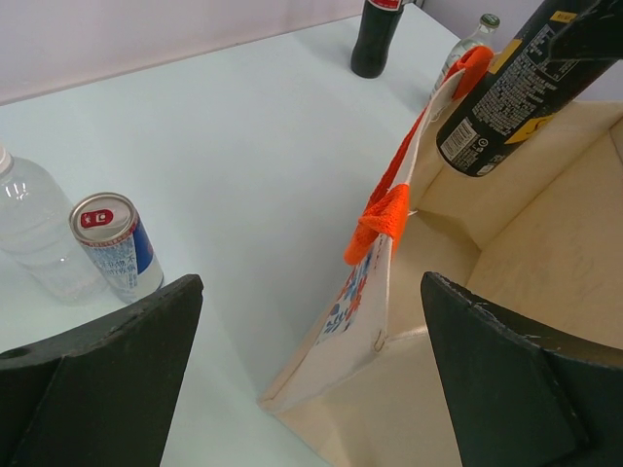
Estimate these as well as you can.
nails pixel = Nails not found.
